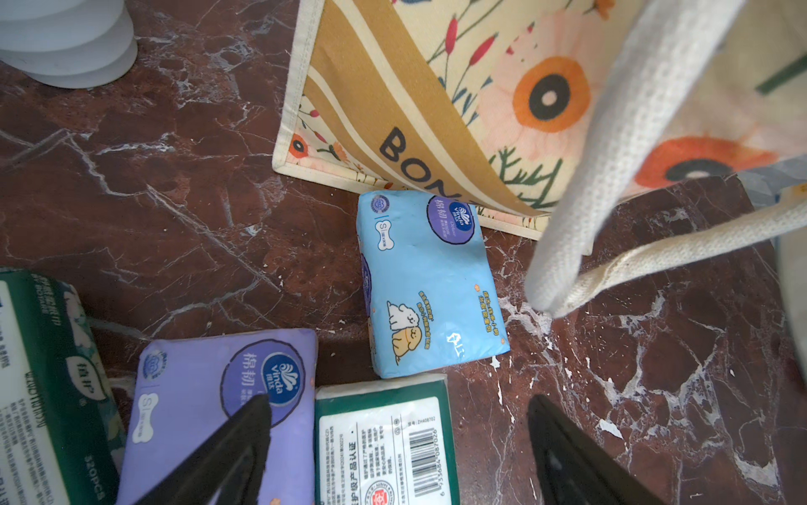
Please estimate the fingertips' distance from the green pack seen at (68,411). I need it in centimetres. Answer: 19.3 cm
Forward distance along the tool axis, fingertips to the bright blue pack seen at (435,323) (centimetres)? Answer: 9.7 cm
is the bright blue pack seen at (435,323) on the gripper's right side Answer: yep
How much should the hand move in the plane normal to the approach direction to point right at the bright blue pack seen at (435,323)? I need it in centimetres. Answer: 2.4 cm right and 4.7 cm down
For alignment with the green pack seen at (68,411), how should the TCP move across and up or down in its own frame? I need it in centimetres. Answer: 18.1 cm left and 5.4 cm down
